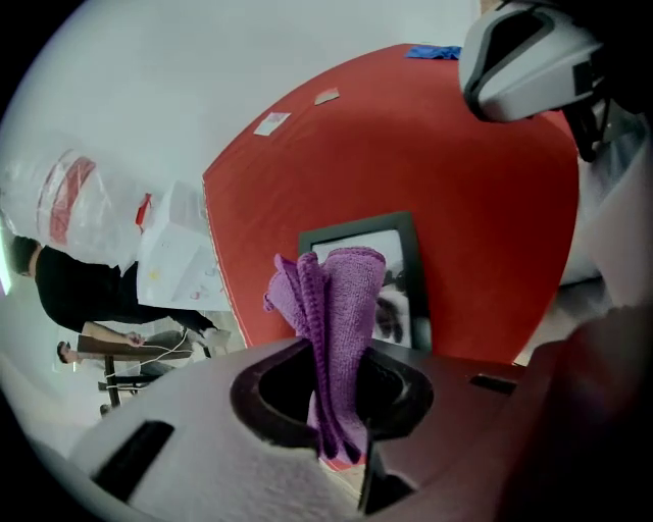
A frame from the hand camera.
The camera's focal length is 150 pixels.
What's the depth of point [381, 351] in this frame (inches)? Number only.
=> 2.7
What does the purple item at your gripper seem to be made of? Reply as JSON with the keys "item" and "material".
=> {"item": "purple cloth", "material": "soft, fuzzy fabric"}
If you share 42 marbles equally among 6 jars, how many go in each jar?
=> Each jar gets 7 marbles.
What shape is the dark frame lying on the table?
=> The dark frame is rectangular.
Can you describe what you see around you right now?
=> I'm looking over a red table with a rounded edge, with a fuzzy purple cloth at my gripper and a dark-framed picture behind it. Off to the left, a person in dark clothes is near some white and clear plastic-wrapped items, and a white-and-black device is at the upper right.
